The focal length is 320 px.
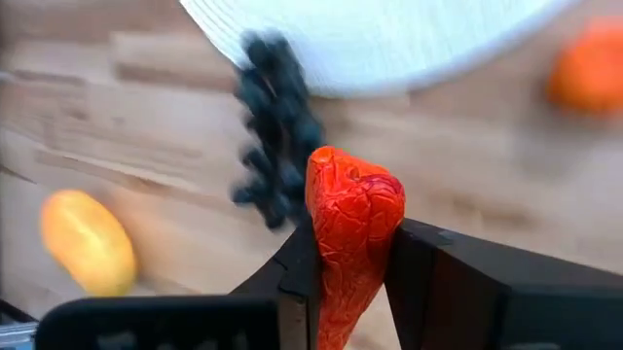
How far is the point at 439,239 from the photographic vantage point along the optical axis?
2.74 inches

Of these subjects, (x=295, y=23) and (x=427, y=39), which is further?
(x=295, y=23)

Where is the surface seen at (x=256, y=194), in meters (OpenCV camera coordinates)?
(-0.041, 0.013, 0.212)

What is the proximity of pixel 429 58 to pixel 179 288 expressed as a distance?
29.2 cm

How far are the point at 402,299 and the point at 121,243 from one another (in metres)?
0.290

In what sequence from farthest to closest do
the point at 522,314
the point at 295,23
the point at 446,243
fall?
the point at 295,23
the point at 446,243
the point at 522,314

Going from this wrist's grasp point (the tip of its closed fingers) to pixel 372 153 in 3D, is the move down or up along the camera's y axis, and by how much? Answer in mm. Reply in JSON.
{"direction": "up", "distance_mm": 34}

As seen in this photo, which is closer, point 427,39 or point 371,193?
point 371,193

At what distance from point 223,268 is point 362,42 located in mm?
217

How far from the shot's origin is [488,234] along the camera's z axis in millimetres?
198

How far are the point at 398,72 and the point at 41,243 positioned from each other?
45.8 centimetres

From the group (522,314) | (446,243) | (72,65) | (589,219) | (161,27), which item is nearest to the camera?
(522,314)

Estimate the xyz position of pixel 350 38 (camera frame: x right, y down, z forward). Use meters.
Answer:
(0.023, -0.093, 0.213)

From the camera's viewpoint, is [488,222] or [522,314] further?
[488,222]

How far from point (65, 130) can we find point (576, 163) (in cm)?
45.3

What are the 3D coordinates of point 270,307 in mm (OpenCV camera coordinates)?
(-5, 14, 34)

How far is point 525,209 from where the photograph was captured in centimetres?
18.9

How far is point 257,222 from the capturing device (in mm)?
259

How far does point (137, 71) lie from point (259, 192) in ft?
0.603

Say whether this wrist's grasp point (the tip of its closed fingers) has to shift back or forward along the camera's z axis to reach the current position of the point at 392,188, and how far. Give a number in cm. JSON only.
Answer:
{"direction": "back", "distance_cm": 2.3}

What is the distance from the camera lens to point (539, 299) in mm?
36

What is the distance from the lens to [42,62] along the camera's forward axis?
33.9 centimetres

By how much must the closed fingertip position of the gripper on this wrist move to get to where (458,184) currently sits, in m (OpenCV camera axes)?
(0.080, -0.013, 0.092)

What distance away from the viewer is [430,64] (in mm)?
197

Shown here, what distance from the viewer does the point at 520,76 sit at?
0.599 ft

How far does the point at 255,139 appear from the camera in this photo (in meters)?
0.250

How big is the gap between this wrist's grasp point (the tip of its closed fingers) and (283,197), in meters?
0.097
